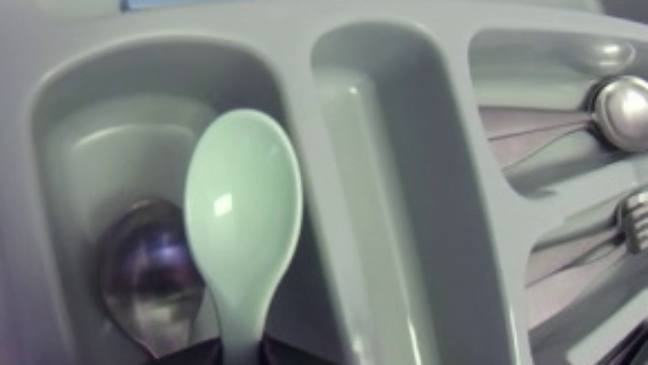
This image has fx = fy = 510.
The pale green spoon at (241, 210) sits 10.8 cm from the camera.
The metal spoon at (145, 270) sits 11.7 cm from the camera.
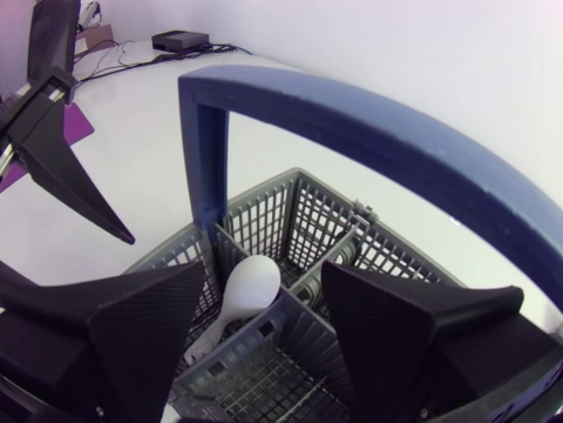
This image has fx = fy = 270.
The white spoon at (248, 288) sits 12.8 cm from the camera.
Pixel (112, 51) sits 86.1 cm from the camera.
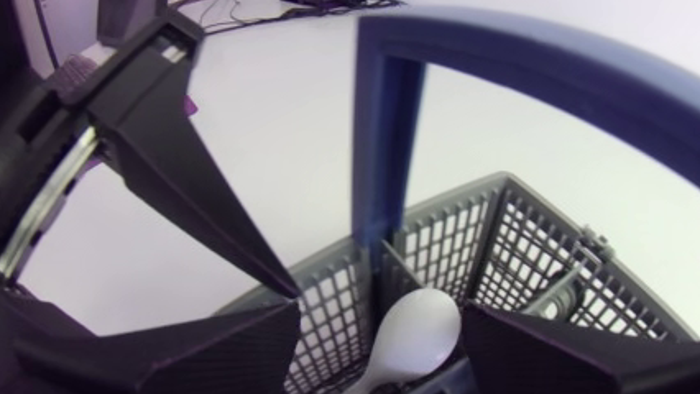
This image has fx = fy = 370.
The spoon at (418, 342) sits 11.4 cm from the camera.
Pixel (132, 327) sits 24.8 cm from the camera.
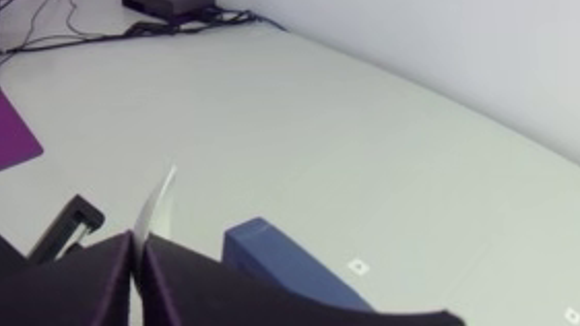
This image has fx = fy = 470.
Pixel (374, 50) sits 80.3 cm from the camera.
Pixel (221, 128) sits 61.6 cm from the camera.
